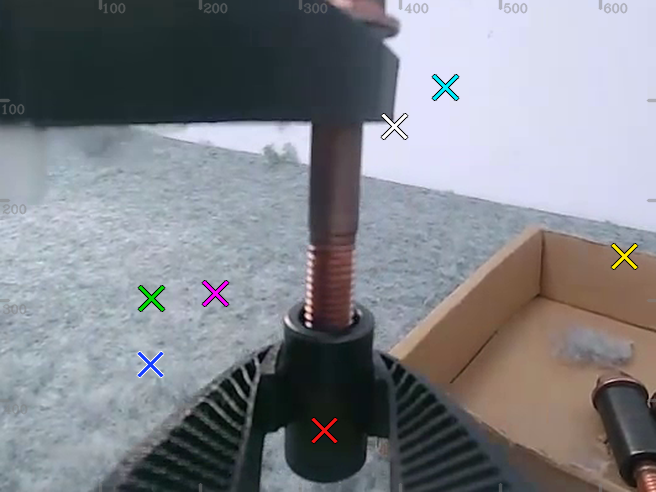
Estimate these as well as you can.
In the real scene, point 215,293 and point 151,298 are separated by 3.4 cm, point to point.
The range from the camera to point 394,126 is 47.4 cm.
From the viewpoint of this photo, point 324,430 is 10.9 cm away.
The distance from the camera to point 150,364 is 25.7 cm.
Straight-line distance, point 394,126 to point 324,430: 39.5 cm.
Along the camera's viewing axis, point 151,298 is 31.1 cm out.
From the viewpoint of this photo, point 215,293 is 31.6 cm away.
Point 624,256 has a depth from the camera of 26.8 cm.
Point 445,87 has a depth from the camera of 43.7 cm.
